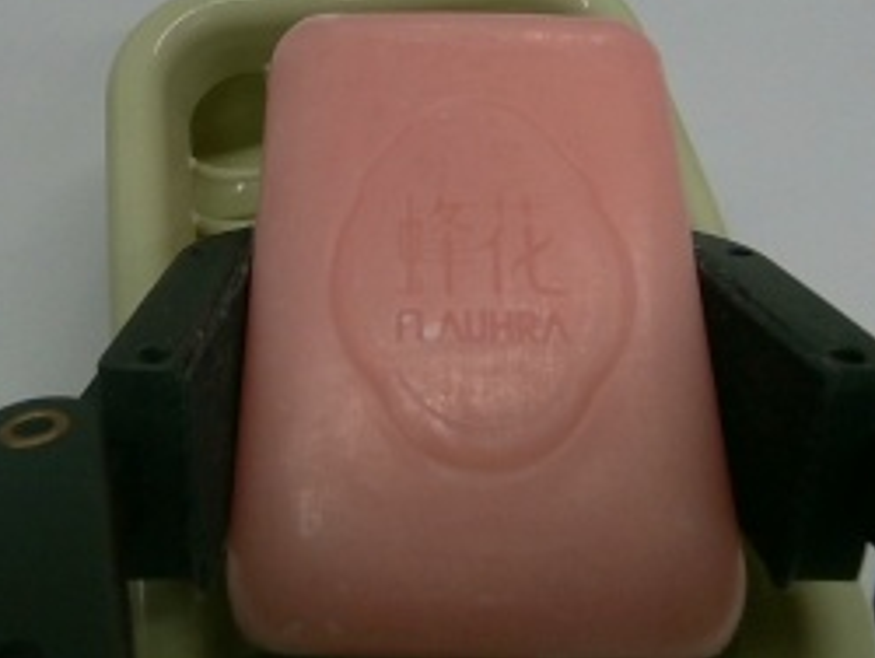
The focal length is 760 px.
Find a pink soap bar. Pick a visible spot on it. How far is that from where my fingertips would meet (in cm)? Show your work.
Where the fingertips would meet: pixel (446, 292), depth ≈ 11.4 cm
Pink soap bar: pixel (481, 502), depth ≈ 7.3 cm
Forward = object depth - fingertip depth = 7.3 - 11.4 = -4.1 cm
Right of the fingertips ≈ 0.0 cm
Down from the fingertips ≈ 1.7 cm
Distance = sqrt(forward^2 + right^2 + down^2) = sqrt((-4.1)^2 + 0.0^2 + 1.7^2) = 4.4 cm
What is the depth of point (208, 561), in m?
0.074
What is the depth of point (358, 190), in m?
0.084
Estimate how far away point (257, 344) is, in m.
0.081
